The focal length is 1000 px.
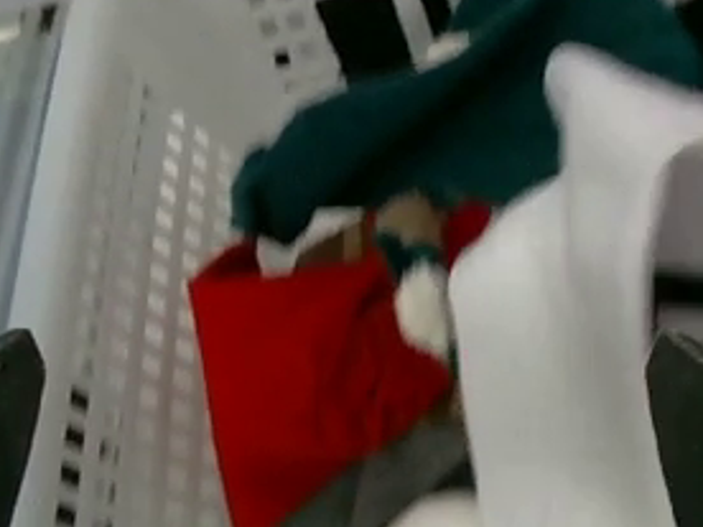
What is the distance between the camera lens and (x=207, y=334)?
10.63 inches

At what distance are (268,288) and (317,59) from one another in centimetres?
12.7

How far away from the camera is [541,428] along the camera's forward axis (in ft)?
0.707

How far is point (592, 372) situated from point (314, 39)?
0.201m

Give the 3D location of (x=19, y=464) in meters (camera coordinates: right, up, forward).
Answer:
(-0.047, -0.028, 0.142)

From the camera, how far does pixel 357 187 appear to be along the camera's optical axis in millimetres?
267

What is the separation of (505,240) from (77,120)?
14.9 cm

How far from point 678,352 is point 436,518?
5.22 inches

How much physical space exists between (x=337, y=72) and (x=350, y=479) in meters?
0.150

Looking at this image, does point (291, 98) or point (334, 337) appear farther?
point (291, 98)

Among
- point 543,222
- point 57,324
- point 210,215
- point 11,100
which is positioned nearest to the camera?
point 543,222

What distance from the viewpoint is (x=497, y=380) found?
0.225 metres

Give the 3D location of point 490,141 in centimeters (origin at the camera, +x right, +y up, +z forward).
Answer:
(3.6, 3.2, 26.0)

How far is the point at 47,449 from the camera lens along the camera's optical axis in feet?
0.839

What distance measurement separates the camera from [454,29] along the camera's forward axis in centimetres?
32.4

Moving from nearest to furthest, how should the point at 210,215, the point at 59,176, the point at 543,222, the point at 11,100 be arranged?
the point at 543,222 < the point at 59,176 < the point at 210,215 < the point at 11,100

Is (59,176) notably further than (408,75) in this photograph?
Yes

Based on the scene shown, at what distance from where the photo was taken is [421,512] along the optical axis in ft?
0.893

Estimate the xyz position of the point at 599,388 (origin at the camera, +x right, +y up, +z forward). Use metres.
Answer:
(0.048, -0.024, 0.195)

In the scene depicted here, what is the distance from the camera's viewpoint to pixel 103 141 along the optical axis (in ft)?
1.015

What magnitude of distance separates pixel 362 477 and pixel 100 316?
90mm

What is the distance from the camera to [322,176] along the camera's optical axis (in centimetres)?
26.4

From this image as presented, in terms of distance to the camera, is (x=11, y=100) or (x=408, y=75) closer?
(x=408, y=75)
